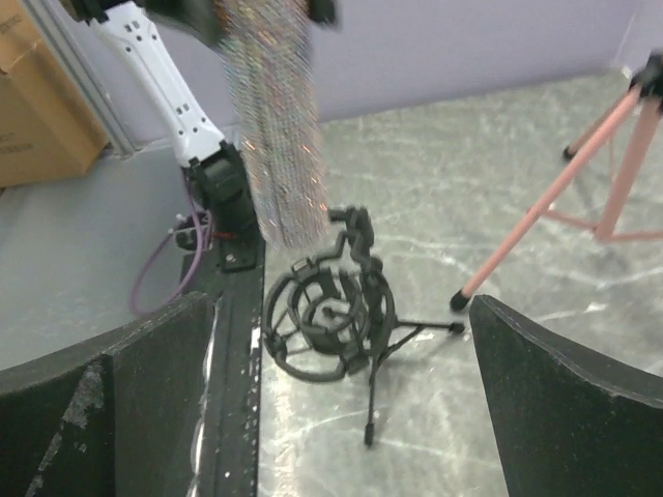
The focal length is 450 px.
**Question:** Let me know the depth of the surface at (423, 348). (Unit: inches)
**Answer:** 21.2

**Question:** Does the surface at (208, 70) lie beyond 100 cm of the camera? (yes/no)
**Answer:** No

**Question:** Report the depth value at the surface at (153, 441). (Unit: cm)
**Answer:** 11.0

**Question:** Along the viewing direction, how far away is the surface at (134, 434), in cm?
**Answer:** 10.2

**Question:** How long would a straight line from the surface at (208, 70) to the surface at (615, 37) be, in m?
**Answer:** 0.787

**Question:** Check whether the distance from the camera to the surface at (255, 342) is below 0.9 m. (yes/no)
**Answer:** Yes

